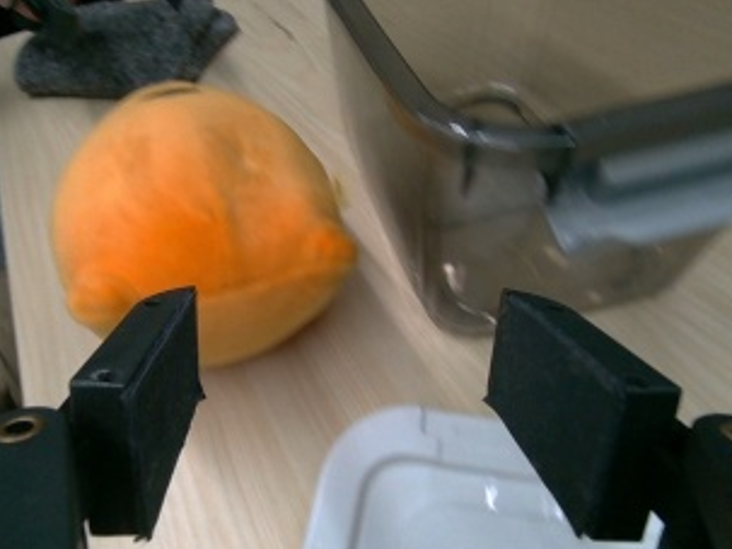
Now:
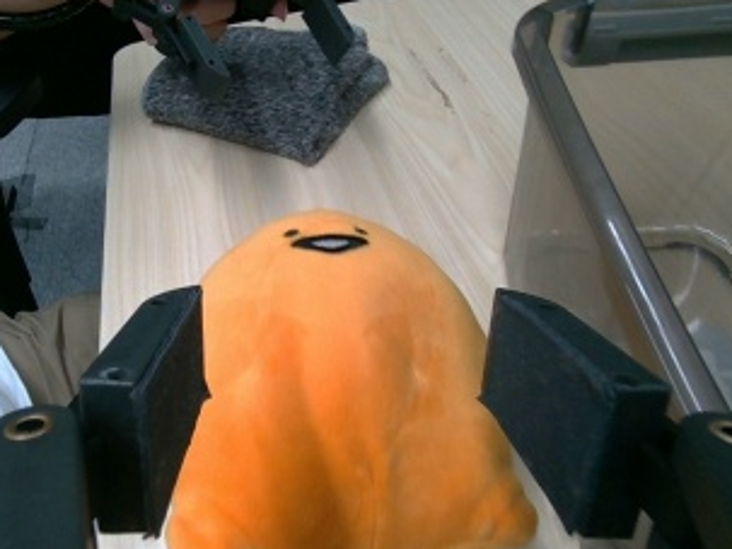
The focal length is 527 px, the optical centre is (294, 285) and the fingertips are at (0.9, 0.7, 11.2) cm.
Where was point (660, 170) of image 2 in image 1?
[453, 46]
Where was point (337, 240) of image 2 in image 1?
[177, 92]
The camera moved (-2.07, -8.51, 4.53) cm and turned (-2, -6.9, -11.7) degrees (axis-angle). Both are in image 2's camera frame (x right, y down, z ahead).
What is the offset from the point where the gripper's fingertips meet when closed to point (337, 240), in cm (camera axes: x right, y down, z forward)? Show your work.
In image 1: (177, 92)
Lens distortion: small
Without the rotation = (177, 92) rotated by (2, 6.9, 11.7) degrees = (284, 61)
Disparity in y = 61 − 240 = -179 px
Pixels from centre = 61 − 285 = -224 px
Depth = (focal length × move down − pixels from centre × move ahead) / disparity = (527 × (-8.51) − (-224) × 4.53) / (-179) = (-4484.77 − (-1014.72)) / (-179) = -3470.05 / (-179) = 19.4 cm
Right of the camera = (x − centre x) × depth / focal length = (337 − 294) × 19.4 / 527 = 1.6 cm
Down from the camera = (y − centre y) × depth / focal length = (240 − 285) × 19.4 / 527 = -1.7 cm
Offset = (right, down, depth) − fingertips = (1.6, -1.7, 19.4) − (0.9, 0.7, 11.2) = (0.7, -2.4, 8.2) cm
Would the fingertips close on that exact spot? no
